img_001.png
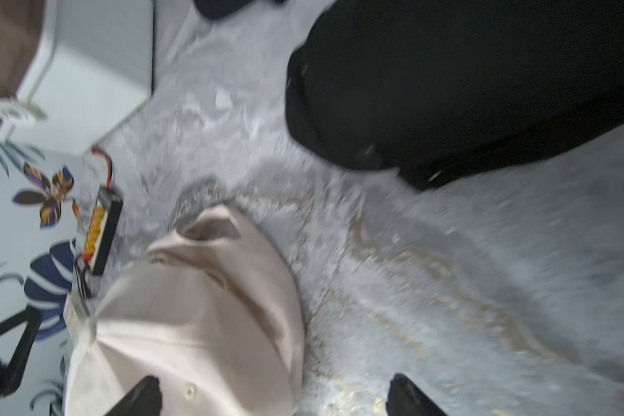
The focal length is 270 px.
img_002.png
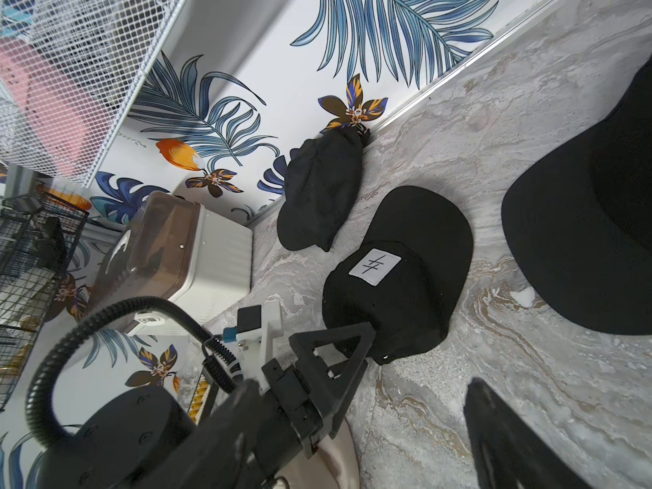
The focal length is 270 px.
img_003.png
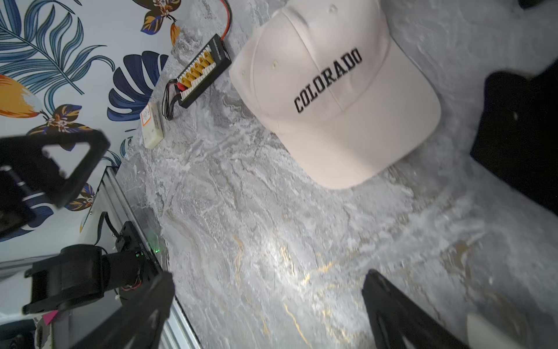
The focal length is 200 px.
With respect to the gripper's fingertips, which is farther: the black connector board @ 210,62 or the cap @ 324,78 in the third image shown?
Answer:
the black connector board
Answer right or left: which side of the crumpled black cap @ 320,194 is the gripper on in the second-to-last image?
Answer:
right
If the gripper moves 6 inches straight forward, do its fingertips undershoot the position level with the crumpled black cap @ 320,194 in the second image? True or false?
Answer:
true
